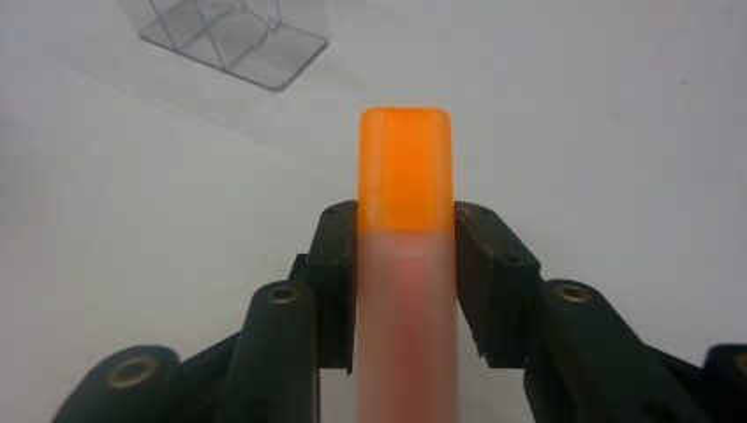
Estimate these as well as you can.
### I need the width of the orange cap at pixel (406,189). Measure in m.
0.024 m

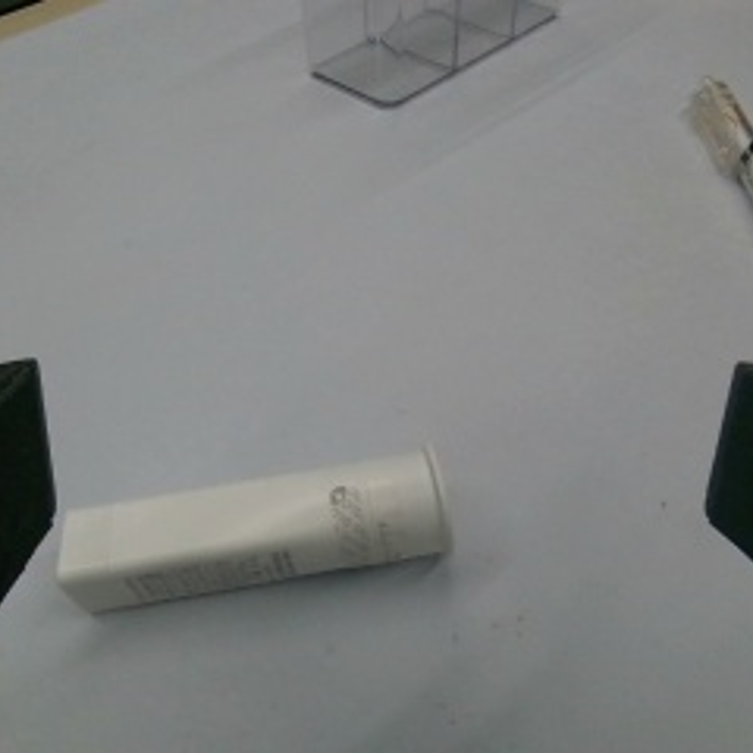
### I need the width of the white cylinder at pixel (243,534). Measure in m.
0.022 m

